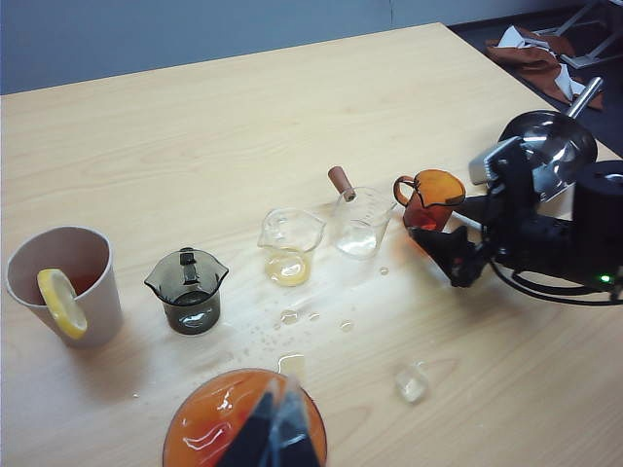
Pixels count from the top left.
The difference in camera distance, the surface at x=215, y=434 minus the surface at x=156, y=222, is -313 millimeters.
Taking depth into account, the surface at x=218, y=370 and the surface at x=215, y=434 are 225 millimeters apart.
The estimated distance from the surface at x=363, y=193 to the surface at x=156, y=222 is 250 millimeters.
